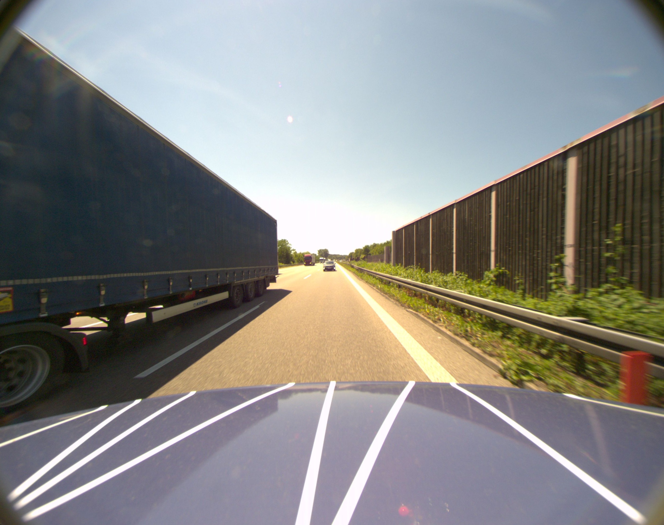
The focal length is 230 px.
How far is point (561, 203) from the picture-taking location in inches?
169

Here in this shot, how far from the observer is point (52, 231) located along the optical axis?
2.75m

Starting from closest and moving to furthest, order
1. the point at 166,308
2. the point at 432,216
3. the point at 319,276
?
the point at 166,308 < the point at 432,216 < the point at 319,276

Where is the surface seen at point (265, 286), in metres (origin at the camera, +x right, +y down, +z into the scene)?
(-3.27, 1.02, 11.26)

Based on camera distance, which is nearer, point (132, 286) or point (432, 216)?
point (132, 286)

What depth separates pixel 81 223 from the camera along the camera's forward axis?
307 cm

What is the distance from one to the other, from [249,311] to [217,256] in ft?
7.53

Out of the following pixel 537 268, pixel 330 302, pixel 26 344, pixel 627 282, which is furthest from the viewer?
pixel 330 302

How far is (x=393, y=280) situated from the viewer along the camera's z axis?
1027cm

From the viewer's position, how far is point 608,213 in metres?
3.52

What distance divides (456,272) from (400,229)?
23.1ft

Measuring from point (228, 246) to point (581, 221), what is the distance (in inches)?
322

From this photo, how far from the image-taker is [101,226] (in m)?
3.32

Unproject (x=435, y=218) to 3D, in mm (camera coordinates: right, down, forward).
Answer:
(4194, -1919, 9541)

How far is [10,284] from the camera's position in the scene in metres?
2.37

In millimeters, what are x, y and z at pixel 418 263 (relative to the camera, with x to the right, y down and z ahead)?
(4220, -77, 11570)

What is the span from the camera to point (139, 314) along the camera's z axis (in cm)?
463

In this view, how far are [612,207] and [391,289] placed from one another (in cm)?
840

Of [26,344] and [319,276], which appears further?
[319,276]

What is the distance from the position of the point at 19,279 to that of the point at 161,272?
202 cm

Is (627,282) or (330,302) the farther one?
(330,302)

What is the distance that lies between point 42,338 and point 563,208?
25.8ft

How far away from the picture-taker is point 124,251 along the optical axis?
3669 mm
